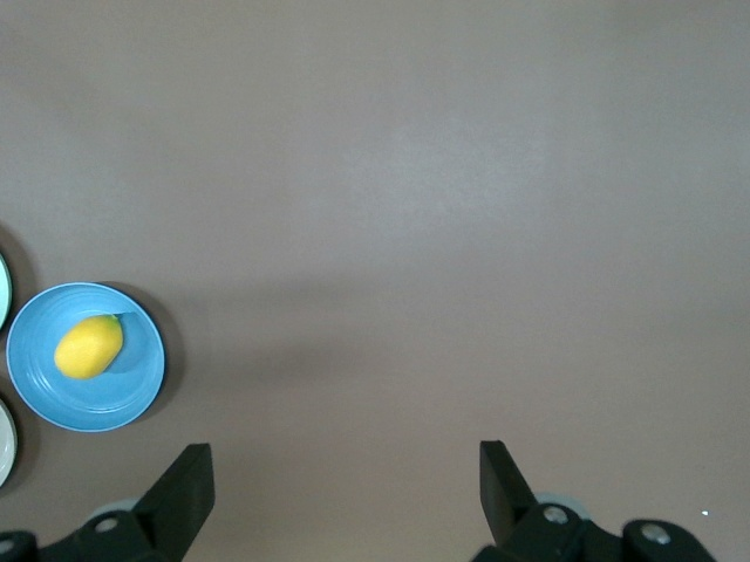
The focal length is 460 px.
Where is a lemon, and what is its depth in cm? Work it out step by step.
Position in the image: (87, 350)
Opposite edges: (72, 328), (108, 364)
Apparent span = sqrt((108 - 72)^2 + (364 - 328)^2) = 51 px
True span: about 6.1 cm
Distance = focal length * true span / apparent span = 460 * 6.1 / 51 = 55.0 cm
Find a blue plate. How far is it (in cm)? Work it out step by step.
Position in the image: (102, 403)
Opposite edges: (7, 357), (164, 357)
Apparent span = 164 - 7 = 157 px
True span: about 20.0 cm
Distance = focal length * true span / apparent span = 460 * 20.0 / 157 = 58.6 cm
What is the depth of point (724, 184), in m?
0.602
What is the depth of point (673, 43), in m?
0.577
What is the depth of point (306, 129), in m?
0.578
